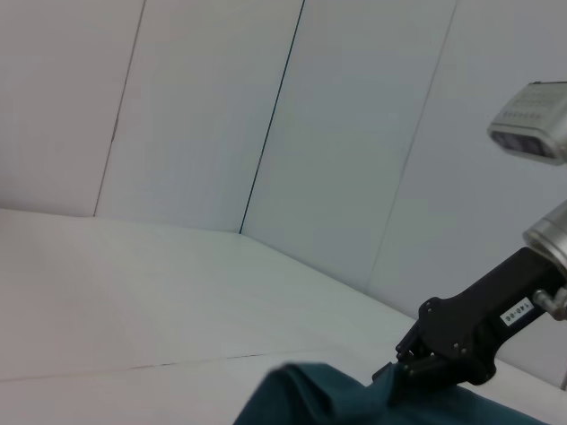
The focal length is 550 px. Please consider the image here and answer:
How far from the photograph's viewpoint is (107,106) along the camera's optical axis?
101.0 centimetres

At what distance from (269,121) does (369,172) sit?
311 mm

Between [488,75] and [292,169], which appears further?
[292,169]

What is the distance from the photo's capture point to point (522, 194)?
2.947 ft

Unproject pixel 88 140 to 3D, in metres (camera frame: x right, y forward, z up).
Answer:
(-0.357, 1.004, 0.132)

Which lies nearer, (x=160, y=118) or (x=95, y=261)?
(x=95, y=261)

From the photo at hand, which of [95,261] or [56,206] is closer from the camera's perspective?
[95,261]

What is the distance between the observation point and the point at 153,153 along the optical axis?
1.103 metres

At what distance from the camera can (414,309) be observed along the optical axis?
3.299ft

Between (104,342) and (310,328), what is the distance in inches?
12.33

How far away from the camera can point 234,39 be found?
1.163m

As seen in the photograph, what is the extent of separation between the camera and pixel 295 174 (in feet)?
4.052

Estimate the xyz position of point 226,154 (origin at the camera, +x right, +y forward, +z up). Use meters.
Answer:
(-0.129, 1.232, 0.131)

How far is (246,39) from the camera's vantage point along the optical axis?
1.184 metres

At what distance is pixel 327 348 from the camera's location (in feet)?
2.291

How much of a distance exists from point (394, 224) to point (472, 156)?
19.1 centimetres

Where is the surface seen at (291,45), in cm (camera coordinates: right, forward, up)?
(1.8, 127.9, 38.9)

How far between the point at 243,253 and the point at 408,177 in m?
0.362

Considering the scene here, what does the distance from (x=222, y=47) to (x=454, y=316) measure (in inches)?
33.57

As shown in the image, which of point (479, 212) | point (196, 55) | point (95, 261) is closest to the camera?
point (95, 261)

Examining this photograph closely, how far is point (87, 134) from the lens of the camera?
0.999 metres

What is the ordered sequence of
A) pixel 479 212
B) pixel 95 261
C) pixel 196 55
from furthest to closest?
1. pixel 196 55
2. pixel 479 212
3. pixel 95 261

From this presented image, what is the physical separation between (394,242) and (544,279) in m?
0.606
